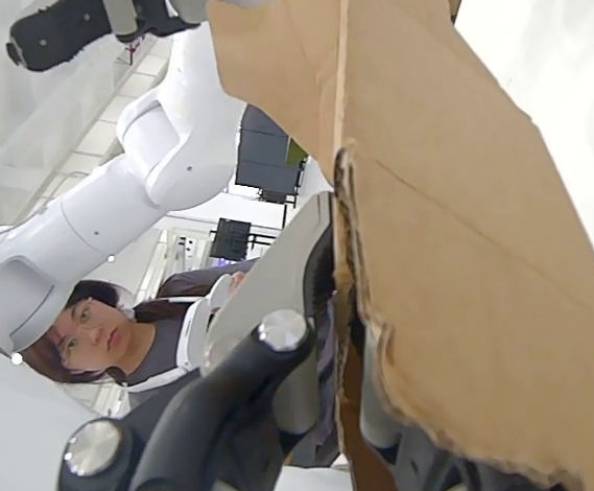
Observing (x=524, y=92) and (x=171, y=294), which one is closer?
(x=524, y=92)

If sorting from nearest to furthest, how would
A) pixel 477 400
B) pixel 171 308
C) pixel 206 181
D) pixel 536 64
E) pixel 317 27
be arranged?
pixel 477 400
pixel 317 27
pixel 536 64
pixel 206 181
pixel 171 308

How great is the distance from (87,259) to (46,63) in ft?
1.520

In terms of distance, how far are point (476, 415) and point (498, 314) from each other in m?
0.018

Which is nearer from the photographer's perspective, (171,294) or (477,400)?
(477,400)

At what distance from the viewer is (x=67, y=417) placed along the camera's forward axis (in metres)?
0.493

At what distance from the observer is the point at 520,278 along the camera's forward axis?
8.7 cm

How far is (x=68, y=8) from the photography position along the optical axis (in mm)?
178

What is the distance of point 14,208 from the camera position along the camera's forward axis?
19.803ft

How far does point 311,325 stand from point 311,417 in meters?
0.017

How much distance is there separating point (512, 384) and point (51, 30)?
18.6 cm

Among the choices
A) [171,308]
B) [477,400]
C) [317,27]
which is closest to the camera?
[477,400]

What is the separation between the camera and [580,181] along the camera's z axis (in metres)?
0.336

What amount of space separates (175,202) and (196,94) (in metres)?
0.130

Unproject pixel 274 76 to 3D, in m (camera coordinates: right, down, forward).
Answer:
(-0.008, -0.050, 0.143)

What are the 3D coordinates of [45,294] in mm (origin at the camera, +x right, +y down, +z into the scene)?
(-295, 54, 620)

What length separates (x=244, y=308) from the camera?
0.095 metres

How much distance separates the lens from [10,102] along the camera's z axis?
5851mm

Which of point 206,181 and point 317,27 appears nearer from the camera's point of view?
point 317,27

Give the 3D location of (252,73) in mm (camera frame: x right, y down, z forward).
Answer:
(-15, -52, 148)

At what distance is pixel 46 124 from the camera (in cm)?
633.2

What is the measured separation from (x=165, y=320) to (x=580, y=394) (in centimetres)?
110.7

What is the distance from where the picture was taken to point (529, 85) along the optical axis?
1.374ft
